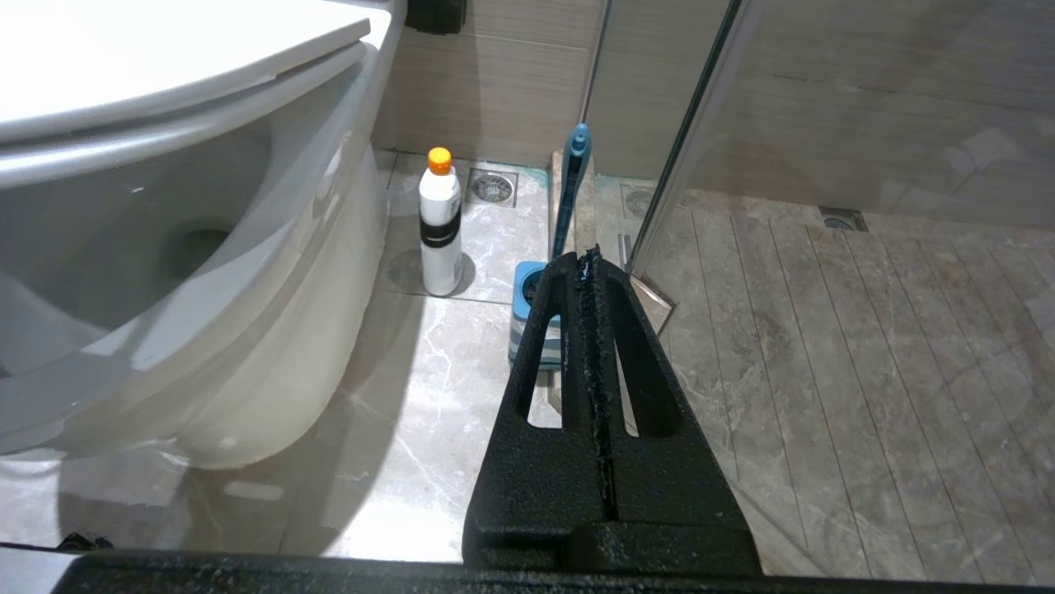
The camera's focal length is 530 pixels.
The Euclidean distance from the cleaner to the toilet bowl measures 43.0 cm.
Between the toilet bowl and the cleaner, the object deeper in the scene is the cleaner.
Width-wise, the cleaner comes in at 6.1 cm.
